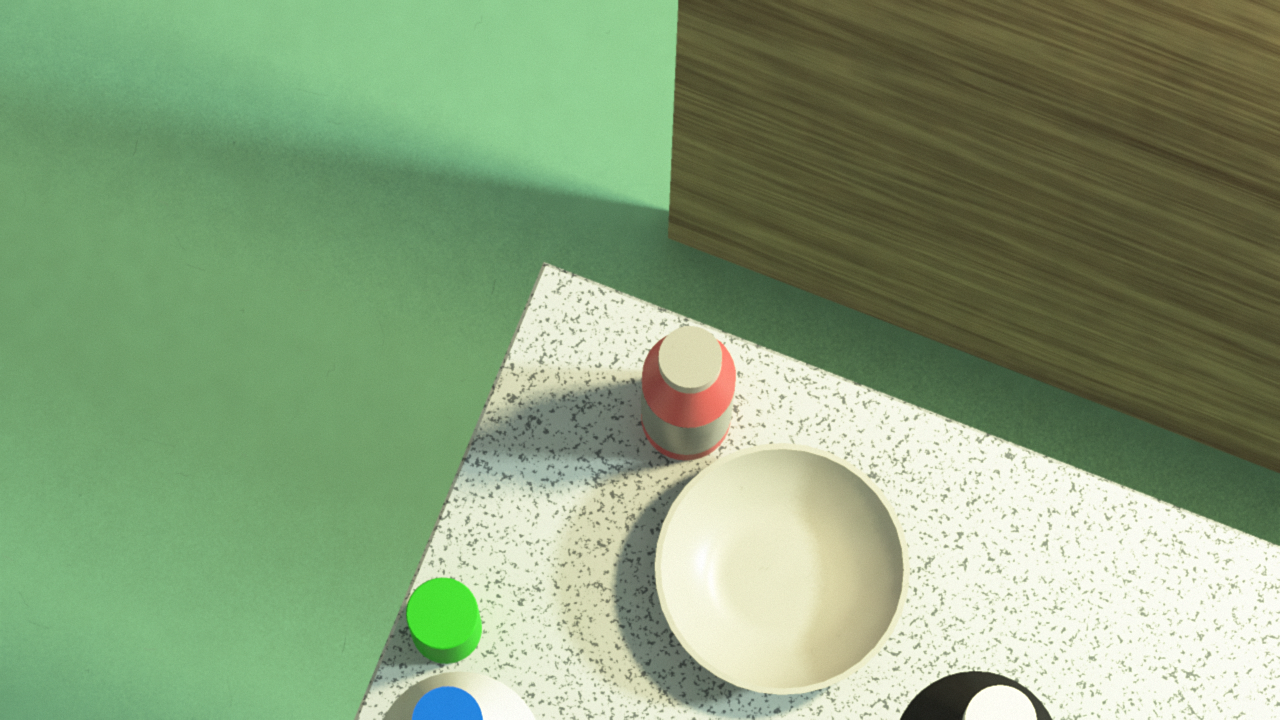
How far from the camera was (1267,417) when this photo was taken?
2624 mm

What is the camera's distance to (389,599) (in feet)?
8.955

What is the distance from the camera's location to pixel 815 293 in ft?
9.105

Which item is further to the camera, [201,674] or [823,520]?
[201,674]

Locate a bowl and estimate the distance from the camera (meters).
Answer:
[782,568], 1.964 meters

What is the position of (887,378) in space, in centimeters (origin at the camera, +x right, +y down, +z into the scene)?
(17.4, 1.3, 276.6)

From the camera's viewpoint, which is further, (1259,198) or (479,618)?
(1259,198)

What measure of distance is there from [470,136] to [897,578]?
3.069ft

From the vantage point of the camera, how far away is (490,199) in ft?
9.165

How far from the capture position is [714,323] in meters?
2.774

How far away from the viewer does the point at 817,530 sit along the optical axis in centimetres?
196.9

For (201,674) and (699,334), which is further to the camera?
(201,674)

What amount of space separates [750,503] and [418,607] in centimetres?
17.9

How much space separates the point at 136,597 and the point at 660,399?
932 mm

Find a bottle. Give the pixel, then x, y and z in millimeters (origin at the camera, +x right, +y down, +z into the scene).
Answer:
[687, 393], at (23, 16, 1867)

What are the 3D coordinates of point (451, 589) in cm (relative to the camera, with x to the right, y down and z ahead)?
(-9.2, 11.2, 191.5)

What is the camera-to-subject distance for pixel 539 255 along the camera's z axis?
9.135 ft

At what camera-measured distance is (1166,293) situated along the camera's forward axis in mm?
2439

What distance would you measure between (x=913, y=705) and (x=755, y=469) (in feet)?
0.762
